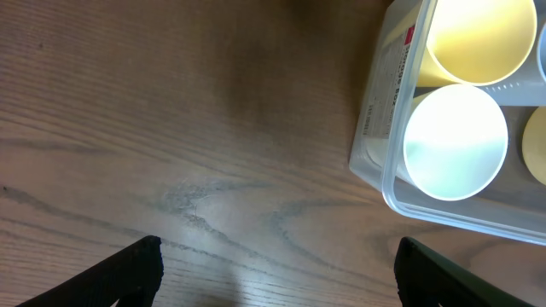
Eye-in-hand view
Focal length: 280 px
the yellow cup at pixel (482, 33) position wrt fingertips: Right by 0.15 m, up by 0.06 m, forward by 0.15 m.
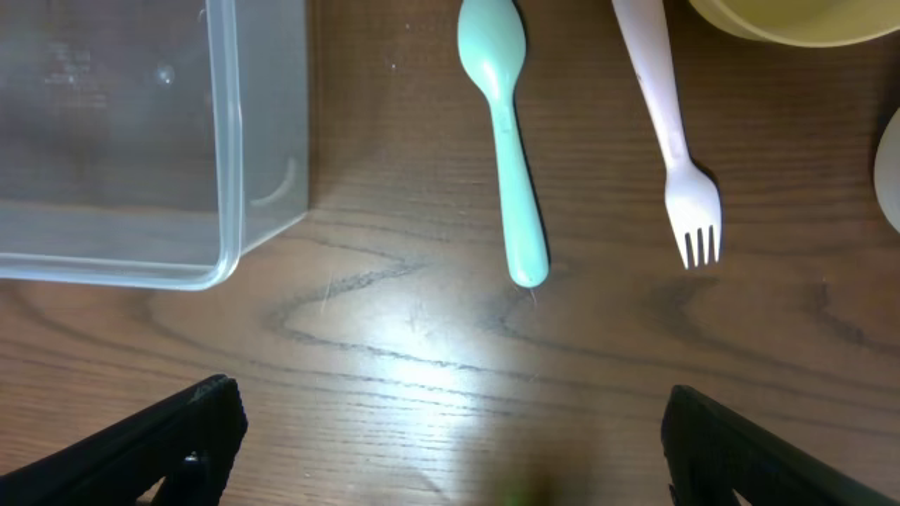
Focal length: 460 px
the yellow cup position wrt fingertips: Right by 0.16 m, up by 0.08 m, forward by 0.16 m.
